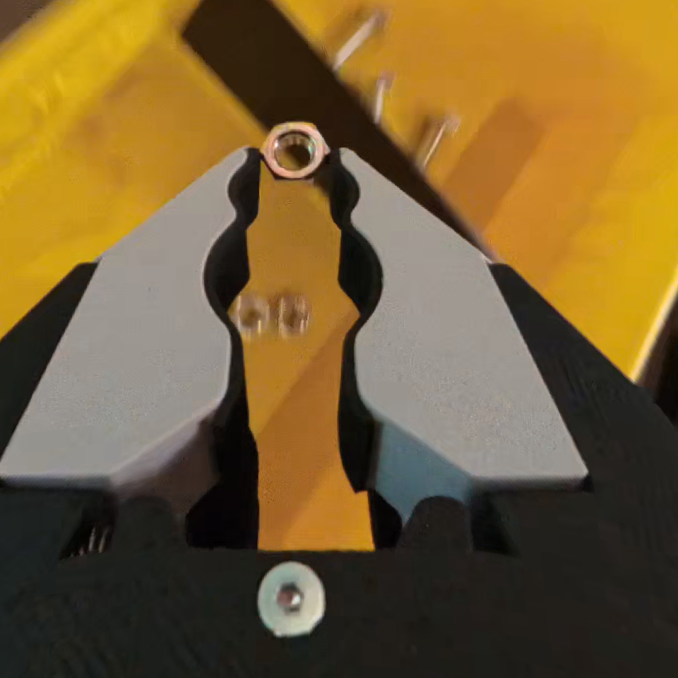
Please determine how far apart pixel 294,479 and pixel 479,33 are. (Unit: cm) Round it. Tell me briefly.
About 24 centimetres apart.
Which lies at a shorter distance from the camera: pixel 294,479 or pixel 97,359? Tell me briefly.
Closer: pixel 97,359
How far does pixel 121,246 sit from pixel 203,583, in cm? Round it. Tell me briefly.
Just about 6 centimetres.
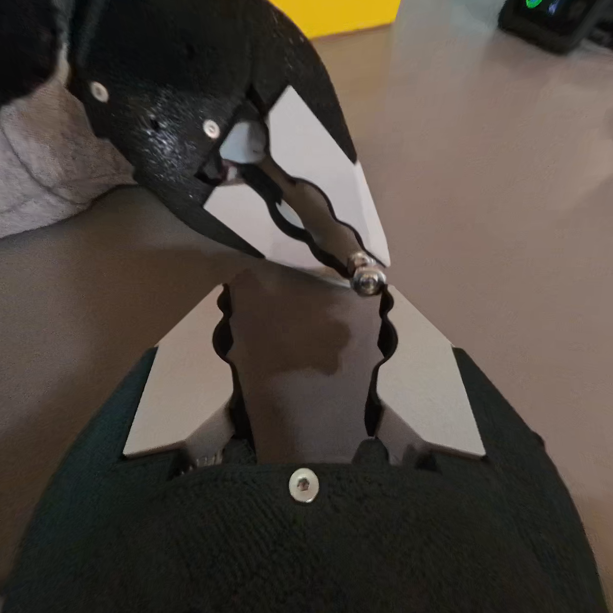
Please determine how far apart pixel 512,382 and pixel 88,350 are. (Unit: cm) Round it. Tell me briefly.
About 27 centimetres apart.
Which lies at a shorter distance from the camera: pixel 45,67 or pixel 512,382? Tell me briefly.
Closer: pixel 45,67
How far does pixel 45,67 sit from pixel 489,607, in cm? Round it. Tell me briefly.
Just about 14 centimetres.
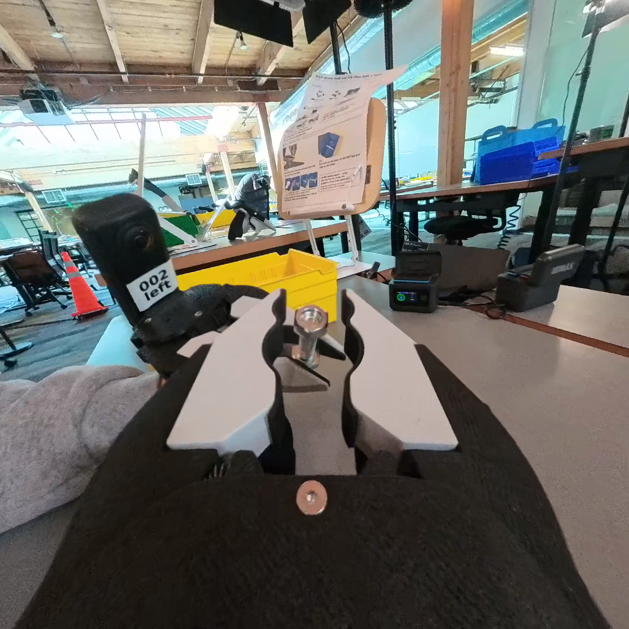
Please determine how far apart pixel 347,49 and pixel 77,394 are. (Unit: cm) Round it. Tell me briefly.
About 510 centimetres apart.
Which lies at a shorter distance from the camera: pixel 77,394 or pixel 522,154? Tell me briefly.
Closer: pixel 77,394
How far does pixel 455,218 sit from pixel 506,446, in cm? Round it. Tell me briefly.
Just about 284 centimetres.
